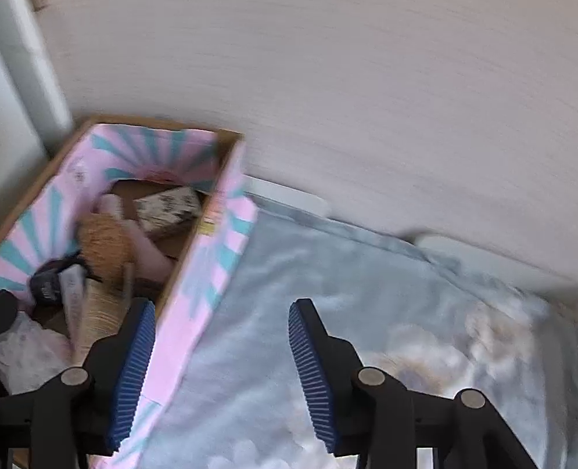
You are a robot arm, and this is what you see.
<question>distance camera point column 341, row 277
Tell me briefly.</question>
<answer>Seen from the camera, point column 341, row 277 lies at a depth of 37.3 cm.</answer>
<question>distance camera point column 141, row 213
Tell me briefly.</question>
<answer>Seen from the camera, point column 141, row 213 lies at a depth of 36.8 cm.</answer>
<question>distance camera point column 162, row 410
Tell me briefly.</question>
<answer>Seen from the camera, point column 162, row 410 lies at a depth of 27.9 cm.</answer>
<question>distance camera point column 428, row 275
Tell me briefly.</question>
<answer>Seen from the camera, point column 428, row 275 lies at a depth of 38.1 cm.</answer>
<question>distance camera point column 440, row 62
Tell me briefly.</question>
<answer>Seen from the camera, point column 440, row 62 lies at a depth of 22.4 cm.</answer>
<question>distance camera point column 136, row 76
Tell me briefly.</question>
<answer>Seen from the camera, point column 136, row 76 lies at a depth of 32.0 cm.</answer>
